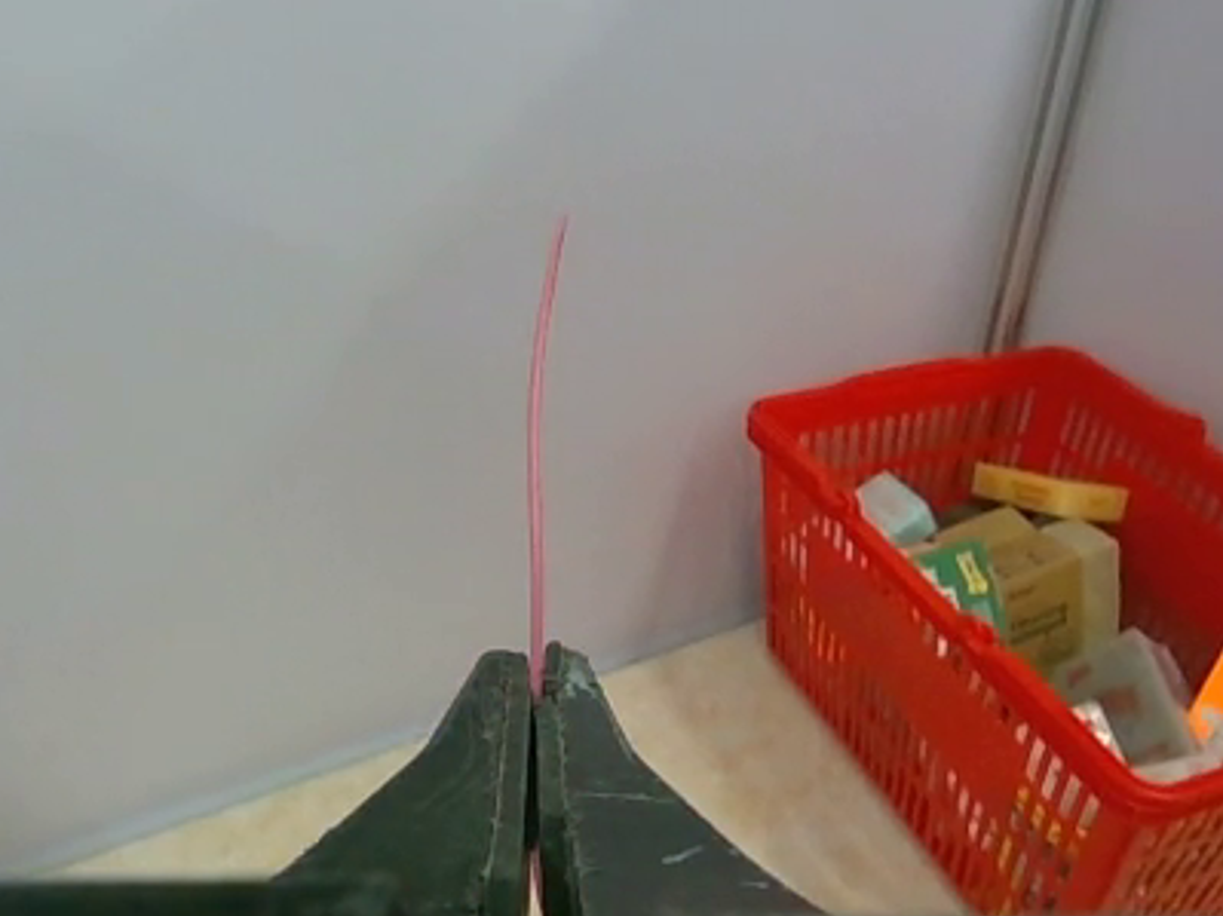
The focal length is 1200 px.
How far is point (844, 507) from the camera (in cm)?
83.1
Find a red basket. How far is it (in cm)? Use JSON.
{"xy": [1022, 807], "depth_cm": 72.5}
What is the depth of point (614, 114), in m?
0.777
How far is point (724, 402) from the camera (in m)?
0.958
